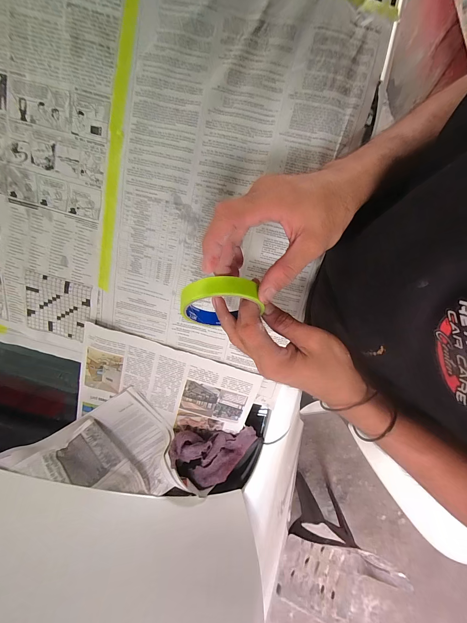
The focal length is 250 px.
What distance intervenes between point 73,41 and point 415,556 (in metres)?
2.536

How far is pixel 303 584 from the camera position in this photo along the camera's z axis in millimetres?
1186

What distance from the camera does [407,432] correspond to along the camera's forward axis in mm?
253

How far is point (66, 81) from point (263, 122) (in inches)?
10.18

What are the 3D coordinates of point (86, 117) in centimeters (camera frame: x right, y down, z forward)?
(-19.5, -25.8, 33.8)

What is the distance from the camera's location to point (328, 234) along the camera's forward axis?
8.88 inches

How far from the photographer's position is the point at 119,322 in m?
0.422

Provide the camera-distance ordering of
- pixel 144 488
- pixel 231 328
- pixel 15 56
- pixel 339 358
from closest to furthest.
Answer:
pixel 339 358
pixel 231 328
pixel 15 56
pixel 144 488

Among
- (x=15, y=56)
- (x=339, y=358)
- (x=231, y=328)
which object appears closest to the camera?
(x=339, y=358)

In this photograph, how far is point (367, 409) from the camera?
258 millimetres

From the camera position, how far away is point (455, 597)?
1.459 metres

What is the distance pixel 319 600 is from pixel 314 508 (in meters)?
0.337

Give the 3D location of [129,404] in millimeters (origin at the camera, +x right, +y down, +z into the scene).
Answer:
(-193, 172, 472)

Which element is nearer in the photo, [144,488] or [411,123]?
[411,123]

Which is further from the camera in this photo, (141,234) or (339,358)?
(141,234)

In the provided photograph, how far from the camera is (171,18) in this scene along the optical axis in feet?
1.003

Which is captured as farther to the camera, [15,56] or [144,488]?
[144,488]

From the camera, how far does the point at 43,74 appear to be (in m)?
0.327

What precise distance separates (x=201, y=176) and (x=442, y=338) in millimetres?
331

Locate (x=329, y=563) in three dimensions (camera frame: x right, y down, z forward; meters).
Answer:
(0.470, 1.233, 1.243)

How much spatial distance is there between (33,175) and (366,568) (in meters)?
1.822

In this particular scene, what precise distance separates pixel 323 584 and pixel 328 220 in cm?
171.5

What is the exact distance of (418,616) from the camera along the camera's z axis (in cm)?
139.8
